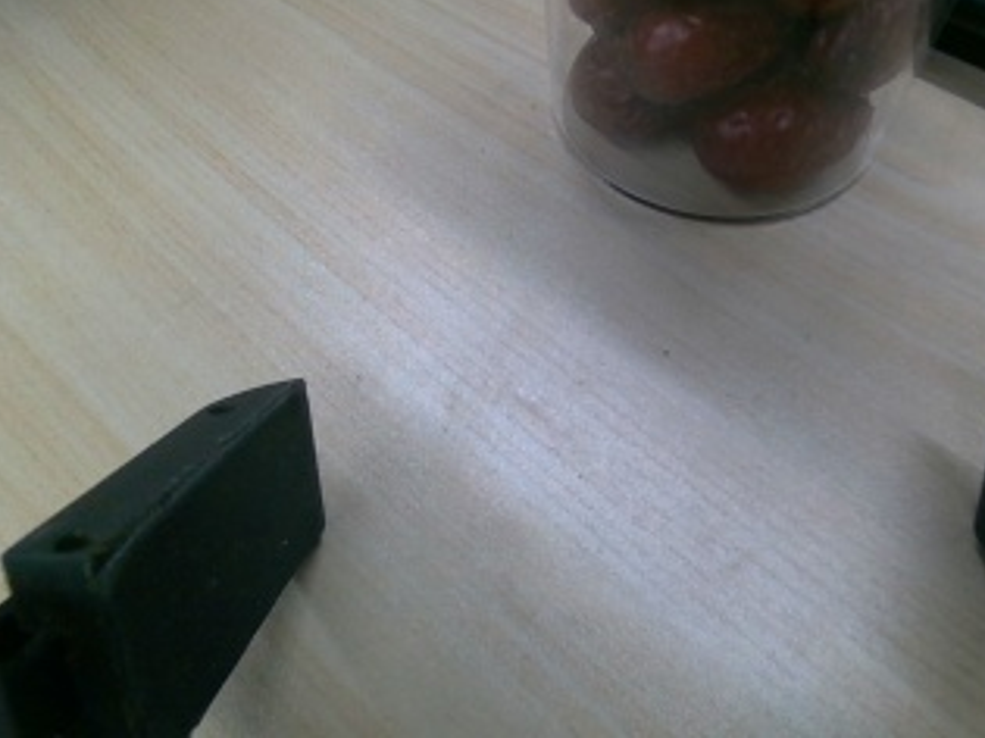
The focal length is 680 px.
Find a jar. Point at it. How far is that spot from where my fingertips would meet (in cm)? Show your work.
Where the fingertips would meet: pixel (640, 401), depth ≈ 11.2 cm
Jar: pixel (727, 85), depth ≈ 9.8 cm
Ahead = object depth - fingertip depth = 9.8 - 11.2 = -1.4 cm
Right of the fingertips ≈ 1.2 cm
Down from the fingertips ≈ -4.7 cm
Straight-line distance = sqrt(ahead^2 + right^2 + down^2) = sqrt((-1.4)^2 + 1.2^2 + (-4.7)^2) = 5.0 cm
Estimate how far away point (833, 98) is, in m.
0.102
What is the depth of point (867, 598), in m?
0.092
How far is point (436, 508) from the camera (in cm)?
9.8
